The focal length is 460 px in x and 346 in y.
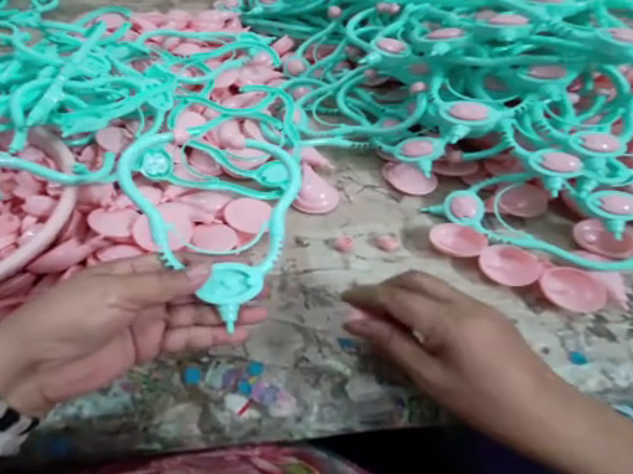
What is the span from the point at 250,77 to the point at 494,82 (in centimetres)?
24.1

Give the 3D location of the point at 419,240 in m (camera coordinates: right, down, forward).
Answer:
(0.085, 0.000, 0.437)

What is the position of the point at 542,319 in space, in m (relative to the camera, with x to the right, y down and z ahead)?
(0.165, 0.077, 0.417)

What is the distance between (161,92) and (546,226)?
0.385 m

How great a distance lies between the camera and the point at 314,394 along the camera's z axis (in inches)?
14.05

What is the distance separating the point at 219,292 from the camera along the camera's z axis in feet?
0.903

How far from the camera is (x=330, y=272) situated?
40.7cm

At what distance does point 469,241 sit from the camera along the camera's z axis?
16.77 inches

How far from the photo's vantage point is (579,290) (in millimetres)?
426

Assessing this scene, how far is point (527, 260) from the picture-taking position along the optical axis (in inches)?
16.95

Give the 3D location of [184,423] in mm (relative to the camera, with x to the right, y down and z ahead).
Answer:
(-91, 162, 333)

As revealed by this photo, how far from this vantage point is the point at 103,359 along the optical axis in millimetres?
241

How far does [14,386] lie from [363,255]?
283 millimetres

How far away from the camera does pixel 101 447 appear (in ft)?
1.039

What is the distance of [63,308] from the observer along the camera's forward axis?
0.710 ft

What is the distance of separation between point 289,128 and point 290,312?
0.727ft
